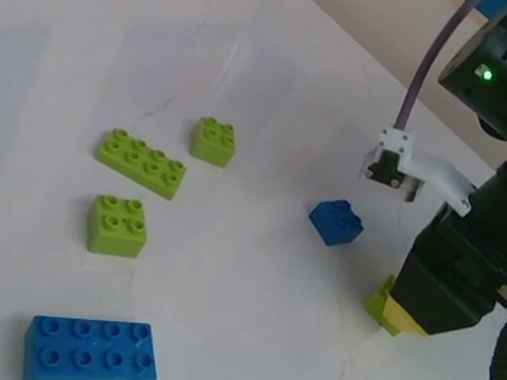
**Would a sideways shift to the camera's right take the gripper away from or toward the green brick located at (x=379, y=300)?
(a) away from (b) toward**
(b) toward

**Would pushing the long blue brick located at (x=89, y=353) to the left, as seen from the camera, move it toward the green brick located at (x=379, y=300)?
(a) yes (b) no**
(b) no

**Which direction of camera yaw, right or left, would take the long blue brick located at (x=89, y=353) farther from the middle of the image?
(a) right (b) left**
(a) right

